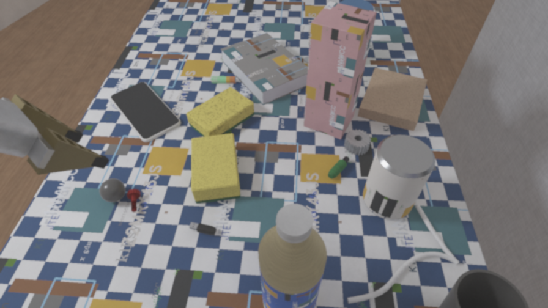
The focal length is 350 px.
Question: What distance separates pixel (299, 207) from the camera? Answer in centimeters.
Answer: Close to 29.4 centimetres.

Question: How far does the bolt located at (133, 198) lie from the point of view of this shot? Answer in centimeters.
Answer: Close to 53.0 centimetres.

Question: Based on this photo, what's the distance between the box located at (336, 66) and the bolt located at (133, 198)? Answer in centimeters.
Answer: Straight line: 36.3 centimetres.

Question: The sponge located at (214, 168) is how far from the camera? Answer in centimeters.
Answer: I'd estimate 53.5 centimetres.

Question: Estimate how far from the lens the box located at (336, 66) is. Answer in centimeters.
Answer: 51.8 centimetres or so.

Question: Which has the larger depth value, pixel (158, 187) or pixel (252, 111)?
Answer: Looks like pixel (252, 111).

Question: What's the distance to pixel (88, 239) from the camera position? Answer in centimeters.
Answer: It's 50.1 centimetres away.

